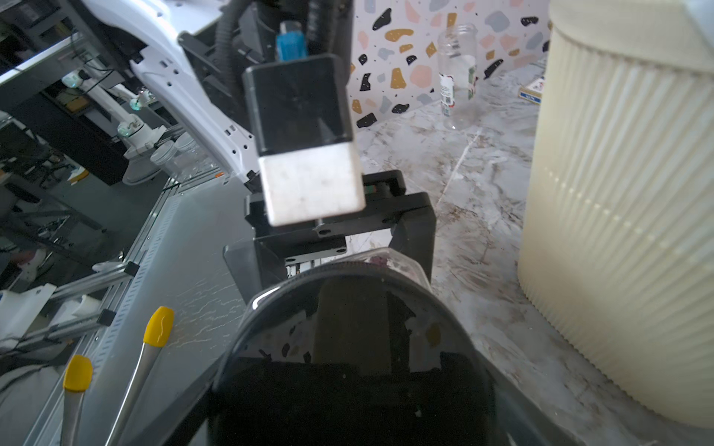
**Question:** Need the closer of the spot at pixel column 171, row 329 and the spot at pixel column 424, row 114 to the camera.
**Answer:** The spot at pixel column 171, row 329.

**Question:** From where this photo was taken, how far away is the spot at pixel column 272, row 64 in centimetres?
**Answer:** 7.0 cm.

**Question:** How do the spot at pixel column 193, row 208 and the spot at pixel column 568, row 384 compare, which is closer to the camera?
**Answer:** The spot at pixel column 568, row 384.

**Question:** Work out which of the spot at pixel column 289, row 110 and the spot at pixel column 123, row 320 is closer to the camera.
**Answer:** The spot at pixel column 289, row 110.

